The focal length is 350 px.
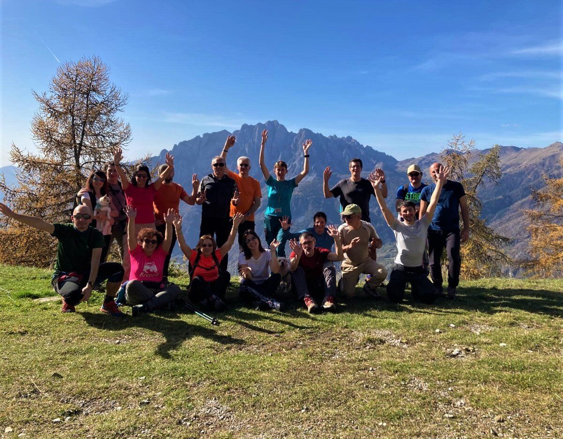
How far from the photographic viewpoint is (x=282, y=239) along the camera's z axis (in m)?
8.98

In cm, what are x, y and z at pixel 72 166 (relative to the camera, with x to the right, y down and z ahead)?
(-1313, -335, 2212)

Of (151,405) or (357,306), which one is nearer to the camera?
(151,405)

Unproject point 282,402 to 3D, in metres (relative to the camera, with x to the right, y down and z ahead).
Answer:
(0.01, 2.16, 4.15)

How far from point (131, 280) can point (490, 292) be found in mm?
8923

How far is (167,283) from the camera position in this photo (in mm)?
8562

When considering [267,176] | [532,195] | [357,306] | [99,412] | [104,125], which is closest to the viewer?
[99,412]

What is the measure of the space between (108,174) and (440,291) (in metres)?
8.81

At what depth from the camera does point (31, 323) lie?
22.0ft

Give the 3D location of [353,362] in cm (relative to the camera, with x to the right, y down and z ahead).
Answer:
(107, 210, 516)

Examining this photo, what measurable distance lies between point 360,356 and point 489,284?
736cm

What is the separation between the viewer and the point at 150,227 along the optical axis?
27.3 feet

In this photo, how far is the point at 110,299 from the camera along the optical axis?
7316 mm

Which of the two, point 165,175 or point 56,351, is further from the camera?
point 165,175

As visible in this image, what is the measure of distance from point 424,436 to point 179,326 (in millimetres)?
4616

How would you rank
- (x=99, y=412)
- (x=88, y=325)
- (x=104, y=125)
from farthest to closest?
(x=104, y=125), (x=88, y=325), (x=99, y=412)

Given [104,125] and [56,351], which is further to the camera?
[104,125]

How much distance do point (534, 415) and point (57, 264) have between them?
26.8 ft

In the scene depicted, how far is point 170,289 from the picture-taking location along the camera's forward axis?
7.50 metres

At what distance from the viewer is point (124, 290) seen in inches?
288

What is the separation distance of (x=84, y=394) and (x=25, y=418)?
2.04 feet

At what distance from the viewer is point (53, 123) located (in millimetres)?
22766

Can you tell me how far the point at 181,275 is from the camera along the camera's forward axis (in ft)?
44.5
